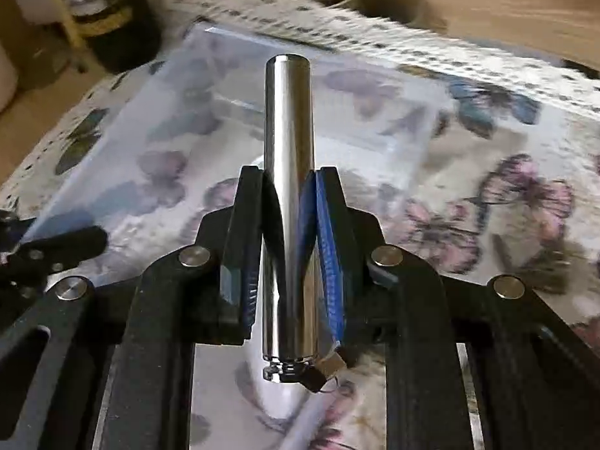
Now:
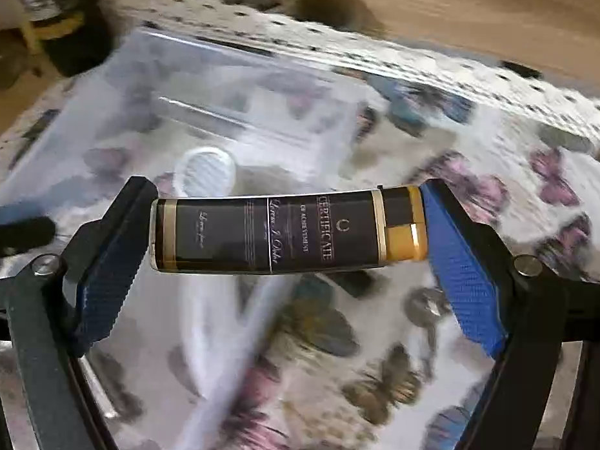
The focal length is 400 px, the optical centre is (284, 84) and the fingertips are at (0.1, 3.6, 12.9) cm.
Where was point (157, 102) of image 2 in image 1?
[216, 102]
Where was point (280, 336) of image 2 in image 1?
[356, 352]
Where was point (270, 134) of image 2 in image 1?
[336, 136]
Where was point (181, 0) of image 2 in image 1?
out of view
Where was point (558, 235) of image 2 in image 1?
out of view
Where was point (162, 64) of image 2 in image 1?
[221, 62]
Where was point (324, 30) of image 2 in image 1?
[390, 26]
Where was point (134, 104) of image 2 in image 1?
[191, 104]
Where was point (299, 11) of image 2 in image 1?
[362, 6]
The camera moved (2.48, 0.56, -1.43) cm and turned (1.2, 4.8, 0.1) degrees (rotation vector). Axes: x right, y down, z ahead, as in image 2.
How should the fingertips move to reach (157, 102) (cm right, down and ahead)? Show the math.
In image 1: (216, 102)
Lens distortion: too large to triangulate
Depth ≈ 30.9 cm
Right of the camera ≈ -10.2 cm
Down from the camera ≈ 1.4 cm
Offset = (right, down, depth) − fingertips = (-10.2, 1.4, 30.9) − (0.1, 3.6, 12.9) = (-10.3, -2.2, 18.0) cm
Between the fingers? no
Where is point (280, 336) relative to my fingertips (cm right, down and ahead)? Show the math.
In image 1: (356, 352)
Lens distortion: too large to triangulate
Depth ≈ 18.8 cm
Right of the camera ≈ -0.2 cm
Down from the camera ≈ 13.9 cm
Offset = (right, down, depth) − fingertips = (-0.2, 13.9, 18.8) − (0.1, 3.6, 12.9) = (-0.3, 10.3, 5.9) cm
Between the fingers? no
